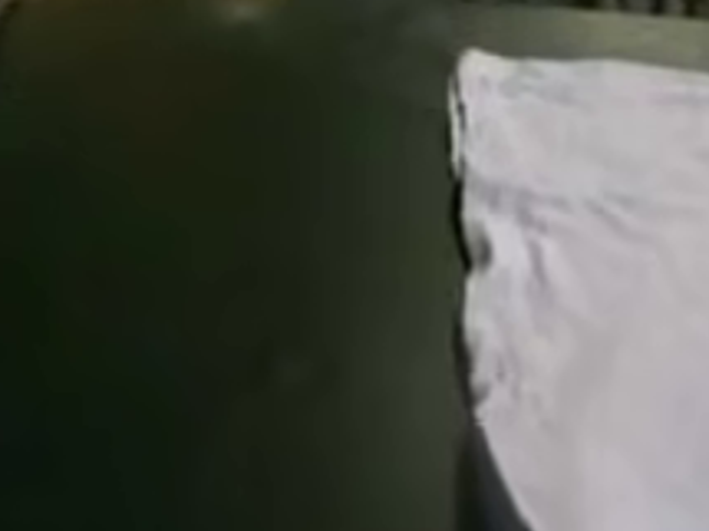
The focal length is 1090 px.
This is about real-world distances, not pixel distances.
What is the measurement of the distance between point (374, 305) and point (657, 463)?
12.4cm

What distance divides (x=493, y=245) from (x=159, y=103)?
192 millimetres

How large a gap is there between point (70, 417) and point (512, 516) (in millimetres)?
133

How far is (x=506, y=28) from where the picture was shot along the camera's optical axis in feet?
2.068

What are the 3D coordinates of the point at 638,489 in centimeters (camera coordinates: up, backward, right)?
(-6.1, -28.3, 7.7)

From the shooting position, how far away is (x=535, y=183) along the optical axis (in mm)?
453

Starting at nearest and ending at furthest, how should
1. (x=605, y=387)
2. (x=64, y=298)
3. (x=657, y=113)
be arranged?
(x=605, y=387) < (x=64, y=298) < (x=657, y=113)

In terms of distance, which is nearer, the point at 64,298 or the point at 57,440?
the point at 57,440

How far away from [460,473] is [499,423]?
0.020 metres

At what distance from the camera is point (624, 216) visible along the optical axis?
429 mm

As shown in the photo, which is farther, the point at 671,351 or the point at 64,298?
the point at 64,298

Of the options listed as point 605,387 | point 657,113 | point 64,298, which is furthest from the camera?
point 657,113

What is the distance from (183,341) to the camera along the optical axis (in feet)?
1.191

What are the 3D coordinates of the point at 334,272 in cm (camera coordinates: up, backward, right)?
(-0.3, -40.1, -0.5)

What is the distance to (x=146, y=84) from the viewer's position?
54.5 cm

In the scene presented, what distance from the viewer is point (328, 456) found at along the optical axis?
1.019 feet

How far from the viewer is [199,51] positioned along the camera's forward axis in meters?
0.585

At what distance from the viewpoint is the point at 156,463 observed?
311 millimetres

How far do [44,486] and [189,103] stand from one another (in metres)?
0.261

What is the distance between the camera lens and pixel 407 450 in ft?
1.026

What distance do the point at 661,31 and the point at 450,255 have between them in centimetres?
29.9

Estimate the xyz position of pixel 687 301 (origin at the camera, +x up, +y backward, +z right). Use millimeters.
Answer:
(-12, -374, 118)

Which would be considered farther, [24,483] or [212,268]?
[212,268]
